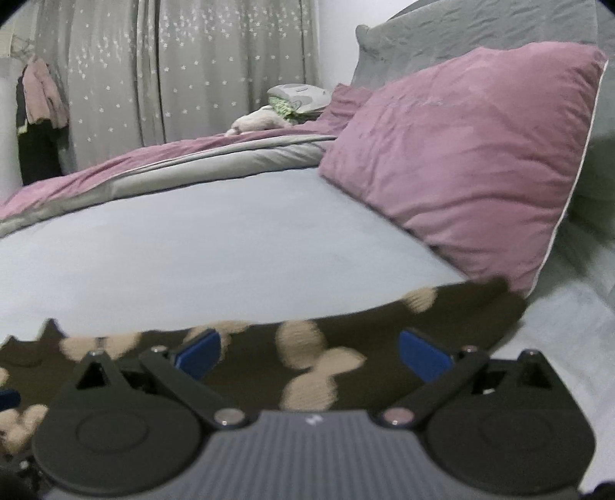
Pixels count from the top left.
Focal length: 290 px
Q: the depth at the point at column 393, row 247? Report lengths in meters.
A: 0.401
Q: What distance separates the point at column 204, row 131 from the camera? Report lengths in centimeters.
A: 190.7
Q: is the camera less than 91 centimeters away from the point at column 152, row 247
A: yes
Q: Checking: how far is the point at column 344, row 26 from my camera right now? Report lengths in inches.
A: 55.7
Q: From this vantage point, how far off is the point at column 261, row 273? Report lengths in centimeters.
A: 36.6
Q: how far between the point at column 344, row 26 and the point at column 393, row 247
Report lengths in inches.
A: 73.4
